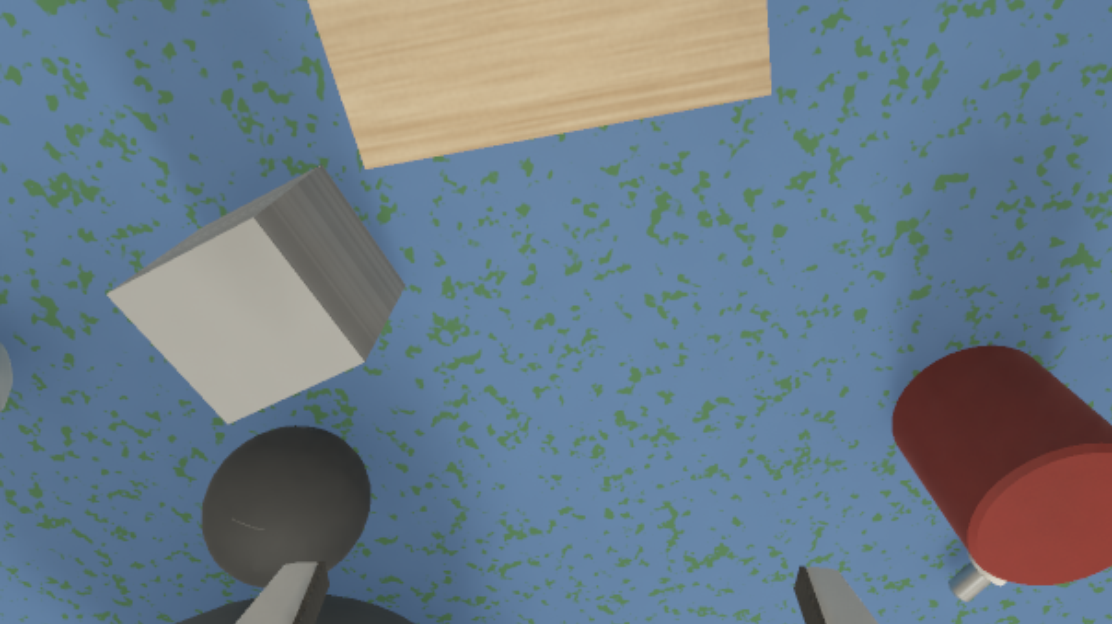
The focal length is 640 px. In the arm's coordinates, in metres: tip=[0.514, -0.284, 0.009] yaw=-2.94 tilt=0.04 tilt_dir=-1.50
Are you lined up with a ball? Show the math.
Ball: pixel (286, 503)
Where the gripper would land: (567, 375)
Offset right in the image ≈ -0.071 m
Offset up in the image ≈ -0.016 m
Image right, in the arm's axes = (cos(yaw), sin(yaw)) = (cos(-2.94), sin(-2.94)) = (-0.980, -0.200)
Image up, in the arm's axes = (-sin(yaw), cos(yaw)) = (0.200, -0.980)
Move = offset right × image right + offset up × image up = -0.071 × (-0.980, -0.200) + (-0.016) × (0.200, -0.980) = (0.066, 0.030) m
Target = tip + move = (0.514, -0.284) + (0.066, 0.030) = (0.580, -0.254) m
Length of the move = √(0.066² + 0.030²) = 0.072 m
Lined up (within 0.02 m)? 0.072 ≥ 0.02, so no
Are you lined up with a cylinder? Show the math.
Cylinder: pixel (1026, 468)
Where the gripper would land: (567, 375)
Offset right in the image ≈ 0.106 m
Offset up in the image ≈ 0.006 m, ignoring height (the point only appears below the landing spot because of the viewpoint)
Image right, in the arm's axes = (cos(yaw), sin(yaw)) = (cos(-2.94), sin(-2.94)) = (-0.980, -0.200)
Image up, in the arm's axes = (-sin(yaw), cos(yaw)) = (0.200, -0.980)
Move = offset right × image right + offset up × image up = 0.106 × (-0.980, -0.200) + 0.006 × (0.200, -0.980) = (-0.103, -0.027) m
Target = tip + move = (0.514, -0.284) + (-0.103, -0.027) = (0.411, -0.311) m
Length of the move = √((-0.103)² + (-0.027)²) = 0.106 m
Lined up (within 0.02 m)? 0.106 ≥ 0.02, so no
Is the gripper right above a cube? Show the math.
Cube: pixel (267, 297)
Where the gripper would land: (567, 375)
Offset right in the image ≈ -0.063 m
Offset up in the image ≈ 0.043 m
Image right, in the arm's axes = (cos(yaw), sin(yaw)) = (cos(-2.94), sin(-2.94)) = (-0.980, -0.200)
Image up, in the arm's axes = (-sin(yaw), cos(yaw)) = (0.200, -0.980)
Move = offset right × image right + offset up × image up = -0.063 × (-0.980, -0.200) + 0.043 × (0.200, -0.980) = (0.070, -0.030) m
Target = tip + move = (0.514, -0.284) + (0.070, -0.030) = (0.584, -0.314) m
Length of the move = √(0.070² + (-0.030)²) = 0.076 m
Lined up (within 0.02 m)? 0.076 ≥ 0.02, so no
